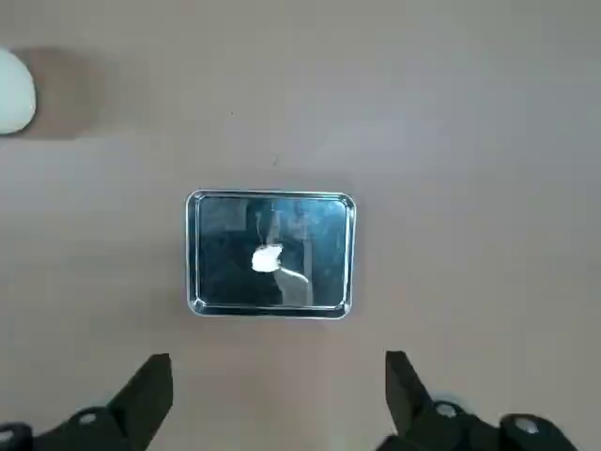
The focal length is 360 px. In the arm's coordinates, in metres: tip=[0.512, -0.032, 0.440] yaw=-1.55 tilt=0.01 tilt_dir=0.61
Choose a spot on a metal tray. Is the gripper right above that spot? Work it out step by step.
Metal tray: at (270, 255)
Spot straight below the gripper: (299, 233)
Offset right in the image ≈ -0.047 m
Offset up in the image ≈ -0.036 m
Image right, in the arm's axes = (cos(yaw), sin(yaw)) = (cos(-1.55), sin(-1.55)) = (0.021, -1.000)
Image up, in the arm's axes = (-sin(yaw), cos(yaw)) = (1.000, 0.021)
Move = offset right · image right + offset up · image up = -0.047 · (0.021, -1.000) + (-0.036) · (1.000, 0.021) = (-0.037, 0.046) m
Target = tip + move = (0.512, -0.032) + (-0.037, 0.046) = (0.475, 0.014) m
Distance to move = √((-0.037)² + 0.046²) = 0.059 m
Lined up (within 0.02 m)? 0.059 ≥ 0.02, so no
